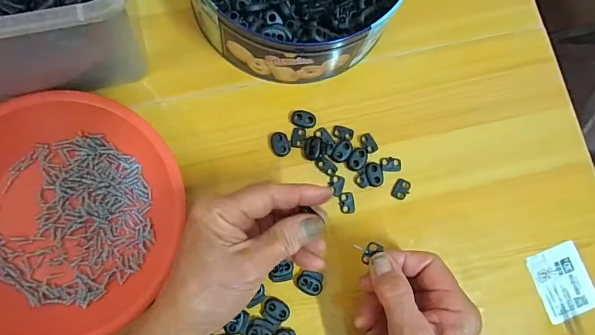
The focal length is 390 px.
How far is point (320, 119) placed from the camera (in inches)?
13.98

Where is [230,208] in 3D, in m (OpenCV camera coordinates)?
(-0.044, 0.027, 0.253)

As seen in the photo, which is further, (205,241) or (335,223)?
(335,223)

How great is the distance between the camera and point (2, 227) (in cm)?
30.7

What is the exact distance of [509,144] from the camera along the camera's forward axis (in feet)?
1.230

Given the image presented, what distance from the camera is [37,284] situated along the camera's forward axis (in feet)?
0.985

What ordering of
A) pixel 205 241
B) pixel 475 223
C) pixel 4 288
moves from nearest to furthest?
pixel 205 241, pixel 4 288, pixel 475 223

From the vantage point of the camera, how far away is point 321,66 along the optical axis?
333 mm

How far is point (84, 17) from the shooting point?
0.202 meters

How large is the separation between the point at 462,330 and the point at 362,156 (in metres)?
0.154

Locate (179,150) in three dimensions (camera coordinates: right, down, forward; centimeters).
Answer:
(-10.0, -1.4, 32.7)

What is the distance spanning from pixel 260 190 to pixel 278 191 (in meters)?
0.013

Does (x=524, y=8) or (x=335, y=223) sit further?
(x=524, y=8)

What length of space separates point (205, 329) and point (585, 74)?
730 mm

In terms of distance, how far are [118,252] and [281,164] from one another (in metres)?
0.154

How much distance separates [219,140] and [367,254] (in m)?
0.156

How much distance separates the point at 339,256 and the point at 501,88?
21.6cm

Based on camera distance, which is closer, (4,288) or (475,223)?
(4,288)

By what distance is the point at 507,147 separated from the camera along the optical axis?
14.80 inches

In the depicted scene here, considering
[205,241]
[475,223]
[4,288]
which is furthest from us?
[475,223]

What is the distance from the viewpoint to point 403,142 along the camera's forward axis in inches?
14.09

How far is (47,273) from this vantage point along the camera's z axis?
30.4 centimetres

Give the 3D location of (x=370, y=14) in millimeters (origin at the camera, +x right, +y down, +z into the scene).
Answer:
(57, -122, 316)
